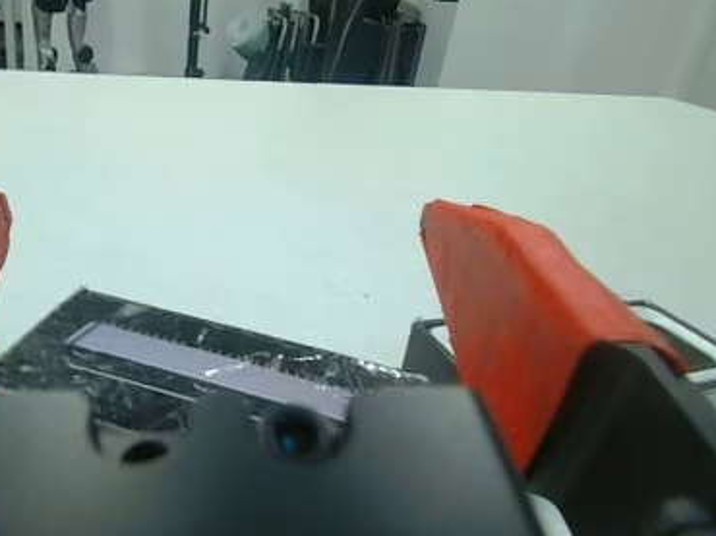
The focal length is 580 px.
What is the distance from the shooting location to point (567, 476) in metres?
0.089

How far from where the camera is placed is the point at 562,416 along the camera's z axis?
8.7 centimetres

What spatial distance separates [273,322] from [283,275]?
0.047 m

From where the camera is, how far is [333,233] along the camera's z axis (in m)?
0.341

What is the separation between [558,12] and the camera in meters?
1.951

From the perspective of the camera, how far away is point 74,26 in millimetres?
1201

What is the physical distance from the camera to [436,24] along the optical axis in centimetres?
141.3

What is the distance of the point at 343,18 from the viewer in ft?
3.931

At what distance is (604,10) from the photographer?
1.999m

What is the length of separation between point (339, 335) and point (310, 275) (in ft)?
0.180

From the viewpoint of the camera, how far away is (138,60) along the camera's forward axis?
1.449m

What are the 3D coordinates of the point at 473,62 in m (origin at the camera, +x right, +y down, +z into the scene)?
(0.344, -0.634, 1.927)

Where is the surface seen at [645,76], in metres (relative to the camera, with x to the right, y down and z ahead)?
(0.911, -0.624, 2.149)

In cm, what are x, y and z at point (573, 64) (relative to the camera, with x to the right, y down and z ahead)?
(66.4, -64.4, 204.5)
